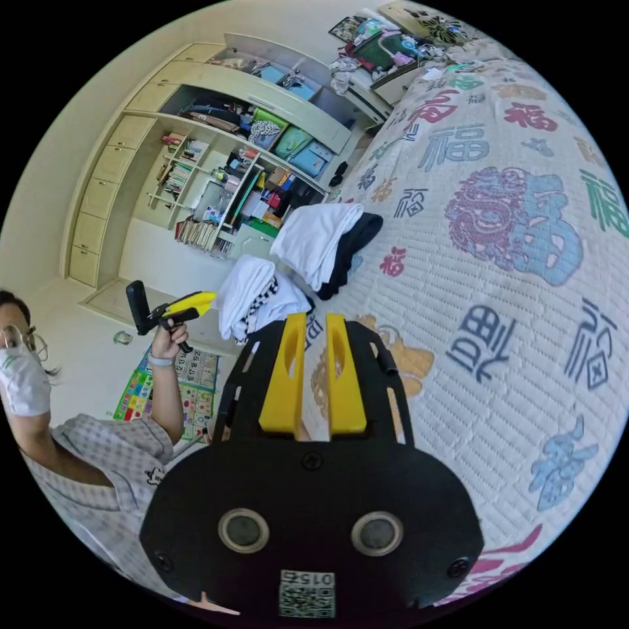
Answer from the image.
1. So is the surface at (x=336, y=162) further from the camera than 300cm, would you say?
no
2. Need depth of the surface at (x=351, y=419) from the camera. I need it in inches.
2.4in or so.
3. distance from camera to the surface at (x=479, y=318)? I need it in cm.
About 11.1cm from the camera.
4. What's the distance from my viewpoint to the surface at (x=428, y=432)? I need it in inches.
Around 4.6in.
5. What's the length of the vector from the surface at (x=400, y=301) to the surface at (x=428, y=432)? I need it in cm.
About 12.8cm apart.
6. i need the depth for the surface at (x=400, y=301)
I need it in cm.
It's 18.2cm away.
